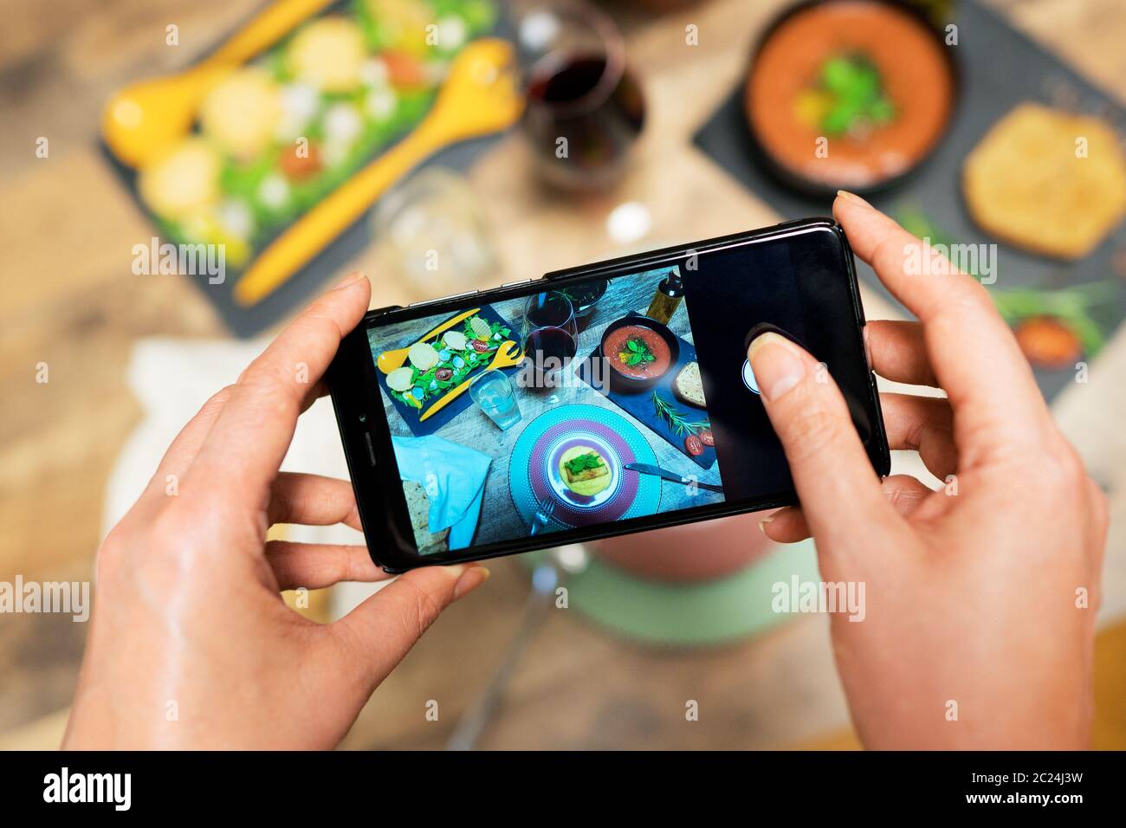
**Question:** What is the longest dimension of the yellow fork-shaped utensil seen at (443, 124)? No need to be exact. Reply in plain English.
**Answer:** It's about 260 millimeters long.

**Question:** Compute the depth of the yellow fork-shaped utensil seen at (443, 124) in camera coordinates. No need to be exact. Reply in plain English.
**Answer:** The camera is 743 millimeters from the yellow fork-shaped utensil seen at (443, 124).

